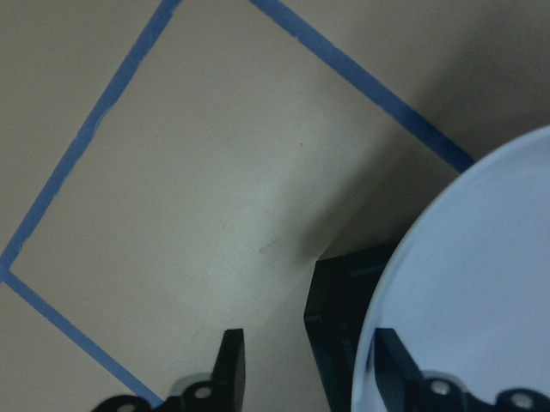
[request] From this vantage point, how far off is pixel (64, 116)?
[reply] 9.4 inches.
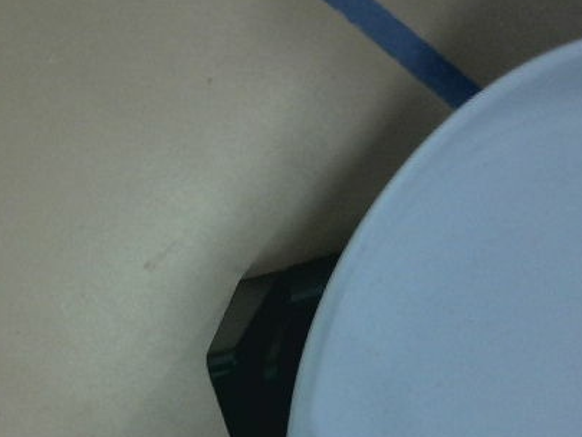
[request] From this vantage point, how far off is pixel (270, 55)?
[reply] 8.5 inches.
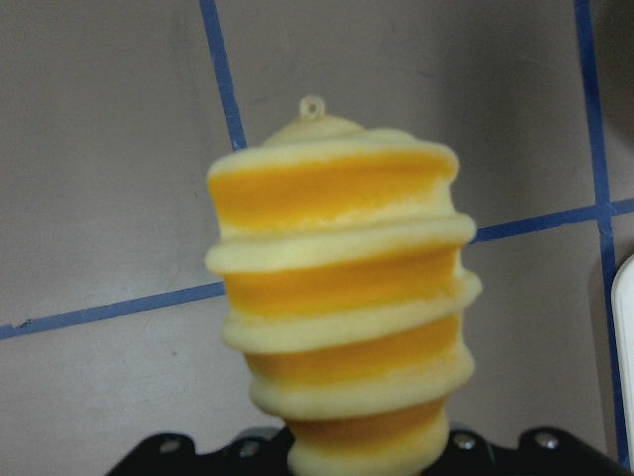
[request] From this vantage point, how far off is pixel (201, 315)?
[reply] 13.0 inches.
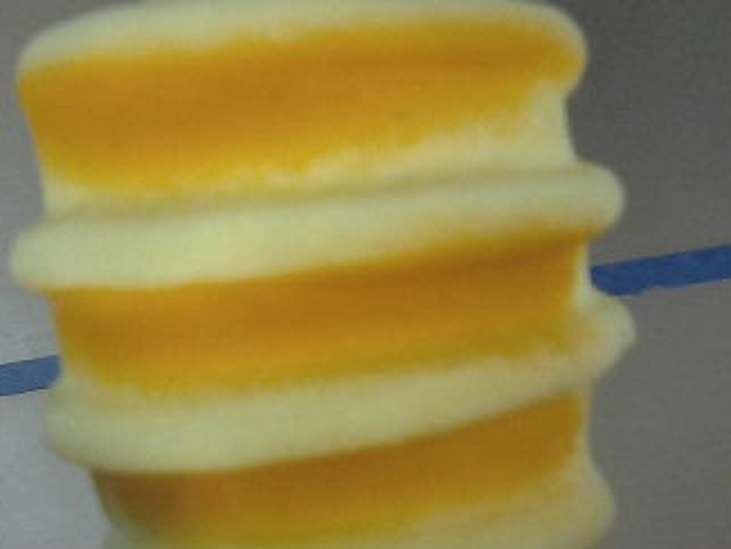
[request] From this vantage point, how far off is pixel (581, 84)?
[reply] 11.6 inches.
